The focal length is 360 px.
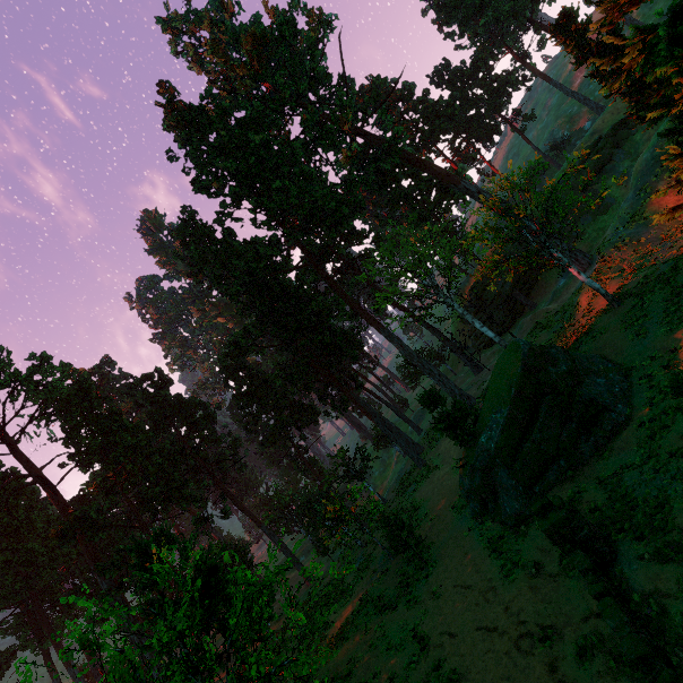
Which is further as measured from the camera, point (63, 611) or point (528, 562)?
point (63, 611)

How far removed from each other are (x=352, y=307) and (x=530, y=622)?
26.9 m

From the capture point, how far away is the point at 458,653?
1344 cm

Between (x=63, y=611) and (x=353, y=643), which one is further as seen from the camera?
(x=63, y=611)

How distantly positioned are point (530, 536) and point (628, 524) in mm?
4835

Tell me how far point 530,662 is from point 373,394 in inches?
1238

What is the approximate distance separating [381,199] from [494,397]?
54545mm

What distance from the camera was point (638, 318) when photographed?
1828cm

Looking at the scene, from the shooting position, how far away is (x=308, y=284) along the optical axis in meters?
43.9

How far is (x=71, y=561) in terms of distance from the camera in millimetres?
45993

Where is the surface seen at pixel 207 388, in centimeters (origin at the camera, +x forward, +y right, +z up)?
(7079, -2650, -925)

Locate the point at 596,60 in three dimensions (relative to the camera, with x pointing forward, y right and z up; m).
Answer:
(11.23, 7.75, 8.55)

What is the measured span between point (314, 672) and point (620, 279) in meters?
27.7

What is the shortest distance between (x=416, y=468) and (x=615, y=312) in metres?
20.3

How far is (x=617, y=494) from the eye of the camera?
43.1ft

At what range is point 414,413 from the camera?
168ft

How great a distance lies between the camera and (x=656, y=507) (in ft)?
37.6

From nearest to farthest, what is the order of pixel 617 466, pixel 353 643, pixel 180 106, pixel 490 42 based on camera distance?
pixel 617 466
pixel 353 643
pixel 180 106
pixel 490 42

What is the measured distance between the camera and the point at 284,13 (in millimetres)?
39613

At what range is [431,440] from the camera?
3456 cm

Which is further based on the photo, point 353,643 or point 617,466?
point 353,643

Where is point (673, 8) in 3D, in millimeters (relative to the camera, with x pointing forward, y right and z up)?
(8795, 7862, 7900)

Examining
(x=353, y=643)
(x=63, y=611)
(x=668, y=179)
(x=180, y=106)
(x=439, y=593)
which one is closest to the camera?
(x=439, y=593)
